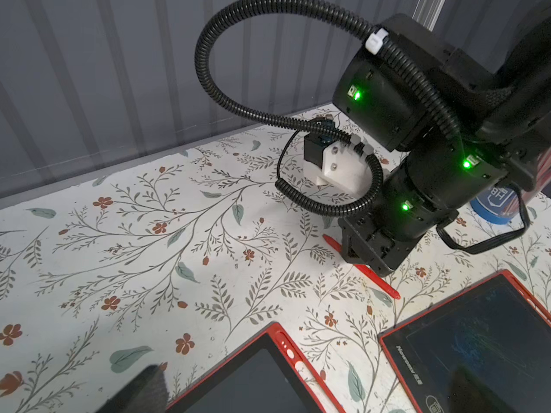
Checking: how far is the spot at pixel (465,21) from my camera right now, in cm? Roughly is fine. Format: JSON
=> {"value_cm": 55}
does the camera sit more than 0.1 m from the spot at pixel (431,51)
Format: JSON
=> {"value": true}
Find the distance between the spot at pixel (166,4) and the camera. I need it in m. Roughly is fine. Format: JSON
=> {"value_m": 0.35}
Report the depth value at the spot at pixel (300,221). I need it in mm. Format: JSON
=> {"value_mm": 380}
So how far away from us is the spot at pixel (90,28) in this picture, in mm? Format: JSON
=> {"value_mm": 328}
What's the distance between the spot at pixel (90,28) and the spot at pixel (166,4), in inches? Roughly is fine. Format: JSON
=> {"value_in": 3}
